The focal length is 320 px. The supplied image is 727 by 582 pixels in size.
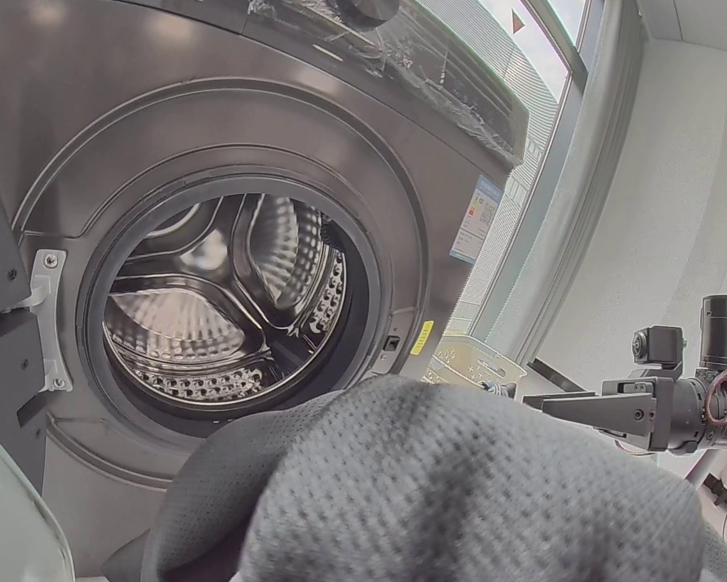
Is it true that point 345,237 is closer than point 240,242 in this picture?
Yes

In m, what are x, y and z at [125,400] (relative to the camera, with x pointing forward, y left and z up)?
(0.250, 0.230, -0.101)

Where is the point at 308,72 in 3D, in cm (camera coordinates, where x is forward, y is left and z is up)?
(23.4, 4.0, 17.7)

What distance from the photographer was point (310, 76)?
0.237 meters

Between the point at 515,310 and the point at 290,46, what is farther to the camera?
the point at 515,310

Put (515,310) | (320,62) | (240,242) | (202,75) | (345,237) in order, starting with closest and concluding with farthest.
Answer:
(202,75) → (320,62) → (345,237) → (240,242) → (515,310)

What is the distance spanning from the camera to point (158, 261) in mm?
472

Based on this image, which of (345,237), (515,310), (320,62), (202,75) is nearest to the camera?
(202,75)

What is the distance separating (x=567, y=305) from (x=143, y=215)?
2521 mm

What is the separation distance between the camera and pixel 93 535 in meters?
0.255

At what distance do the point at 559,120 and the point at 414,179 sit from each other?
207.2 centimetres

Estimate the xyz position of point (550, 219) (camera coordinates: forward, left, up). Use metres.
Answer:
(1.726, -1.067, 0.429)

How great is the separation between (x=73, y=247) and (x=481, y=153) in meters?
0.421

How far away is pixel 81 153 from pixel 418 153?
295 mm

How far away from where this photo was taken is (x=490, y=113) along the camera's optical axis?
351 mm

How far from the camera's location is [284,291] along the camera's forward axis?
65.2cm

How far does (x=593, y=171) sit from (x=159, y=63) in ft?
7.342

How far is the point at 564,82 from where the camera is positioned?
1.677 meters

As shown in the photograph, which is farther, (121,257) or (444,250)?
(444,250)

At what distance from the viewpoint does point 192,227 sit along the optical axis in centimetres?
47.9

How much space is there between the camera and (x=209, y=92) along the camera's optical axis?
205 millimetres

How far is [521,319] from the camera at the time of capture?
1.795 m

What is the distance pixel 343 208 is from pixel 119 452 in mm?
347
